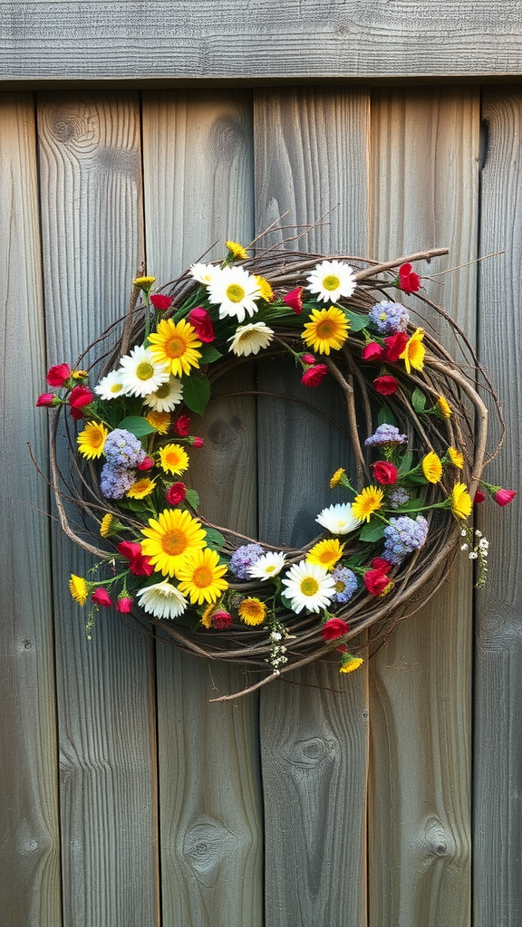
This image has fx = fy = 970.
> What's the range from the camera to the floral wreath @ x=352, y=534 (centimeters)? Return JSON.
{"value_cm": 98}
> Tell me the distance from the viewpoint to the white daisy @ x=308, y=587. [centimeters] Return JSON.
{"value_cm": 94}
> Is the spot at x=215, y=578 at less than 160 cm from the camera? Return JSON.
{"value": true}
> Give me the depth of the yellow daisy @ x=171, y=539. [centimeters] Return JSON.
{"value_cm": 94}
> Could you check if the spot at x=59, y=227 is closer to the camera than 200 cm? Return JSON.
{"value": true}
